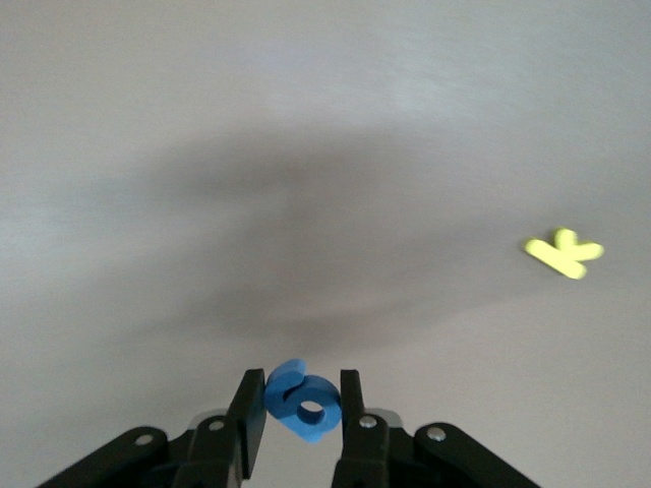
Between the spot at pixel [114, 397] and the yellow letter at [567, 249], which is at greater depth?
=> The spot at pixel [114, 397]
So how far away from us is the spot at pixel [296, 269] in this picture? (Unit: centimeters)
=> 22.1 centimeters
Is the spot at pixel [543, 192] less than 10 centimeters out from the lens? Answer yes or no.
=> No
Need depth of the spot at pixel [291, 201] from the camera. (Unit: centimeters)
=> 21.1 centimeters
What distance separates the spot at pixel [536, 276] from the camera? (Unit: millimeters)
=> 215 millimeters
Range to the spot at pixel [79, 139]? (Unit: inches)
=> 8.2 inches
